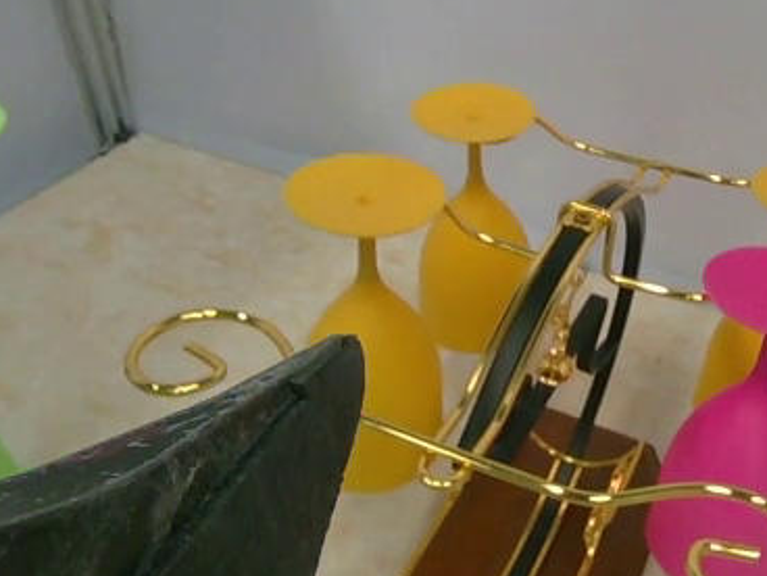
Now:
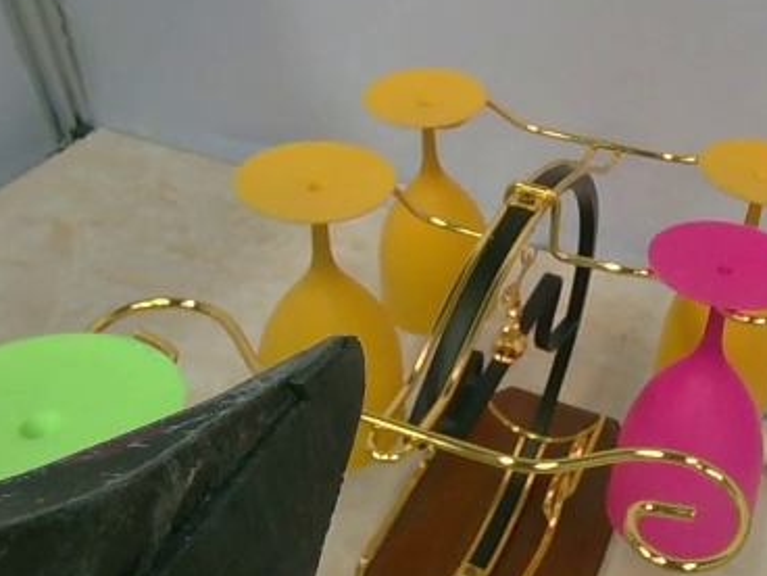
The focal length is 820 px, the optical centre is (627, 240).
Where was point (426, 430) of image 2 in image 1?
[474, 455]
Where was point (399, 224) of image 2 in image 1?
[443, 239]
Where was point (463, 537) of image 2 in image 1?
[496, 561]
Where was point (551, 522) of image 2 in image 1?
[589, 551]
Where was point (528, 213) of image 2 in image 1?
[583, 234]
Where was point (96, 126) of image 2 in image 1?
[138, 130]
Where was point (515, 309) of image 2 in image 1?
[563, 331]
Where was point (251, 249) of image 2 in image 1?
[287, 258]
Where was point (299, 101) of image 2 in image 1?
[339, 111]
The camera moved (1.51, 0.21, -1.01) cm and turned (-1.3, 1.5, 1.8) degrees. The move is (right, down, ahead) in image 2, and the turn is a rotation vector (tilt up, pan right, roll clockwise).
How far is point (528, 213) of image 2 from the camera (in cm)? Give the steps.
Match in image 1: (583, 234)
Lens distortion: small
Corrected for the turn = (583, 234) rotated by (1.3, -1.5, -1.8) degrees = (561, 217)
Shift in x = 561 - 528 = 33 px
Pixels from centre = 561 - 627 = -66 px
Depth = (focal length * move right - pixels from centre * move ahead) / shift = (820 * 1.51 - (-66) * (-1.01)) / 33 = (1238.2 - 66.66) / 33 = 1171.54 / 33 = 35.5 cm
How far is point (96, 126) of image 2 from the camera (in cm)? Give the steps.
Match in image 1: (138, 130)
Lens distortion: small
Corrected for the turn = (138, 130) rotated by (1.3, -1.5, -1.8) degrees = (103, 125)
Shift in x = 103 - 96 = 7 px, too small to triangulate
Depth by eye ~ 89.7 cm
